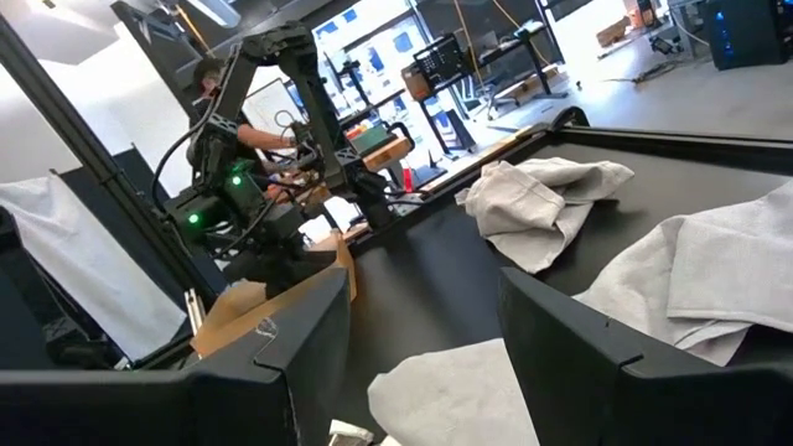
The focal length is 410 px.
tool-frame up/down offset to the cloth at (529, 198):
Down by 91 millimetres
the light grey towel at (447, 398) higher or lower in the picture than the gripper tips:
Lower
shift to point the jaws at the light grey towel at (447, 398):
Right by 29 millimetres and down by 172 millimetres
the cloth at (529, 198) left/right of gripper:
Right
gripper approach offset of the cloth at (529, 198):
362 millimetres
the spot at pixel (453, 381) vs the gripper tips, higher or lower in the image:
Lower
